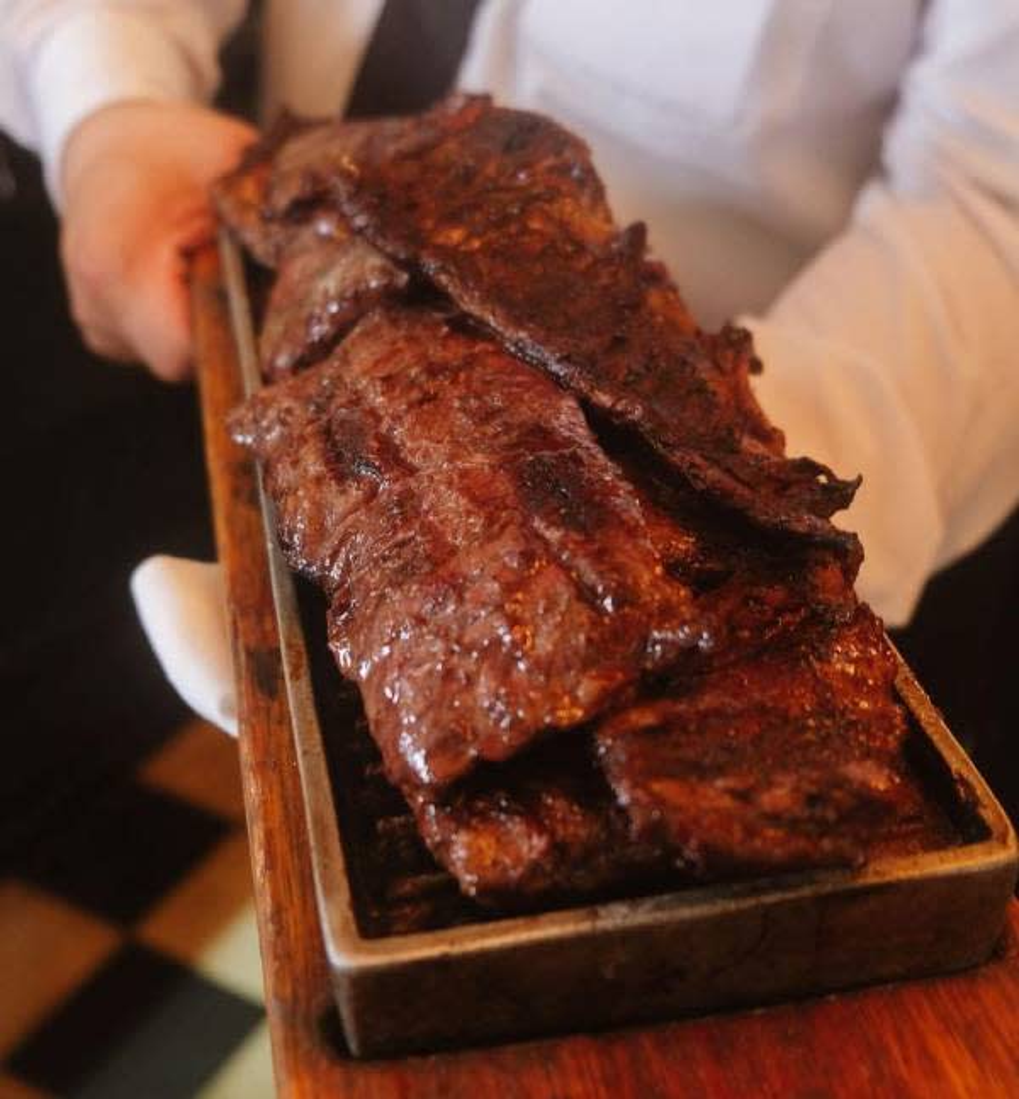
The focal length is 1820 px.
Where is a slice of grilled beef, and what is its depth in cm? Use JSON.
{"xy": [574, 296], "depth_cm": 60.6}
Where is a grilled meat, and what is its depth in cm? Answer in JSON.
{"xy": [557, 537], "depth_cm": 50.9}
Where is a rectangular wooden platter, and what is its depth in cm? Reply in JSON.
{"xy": [642, 928], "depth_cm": 46.6}
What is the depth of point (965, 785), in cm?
49.0
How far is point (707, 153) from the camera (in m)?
0.799
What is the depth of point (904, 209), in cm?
75.7
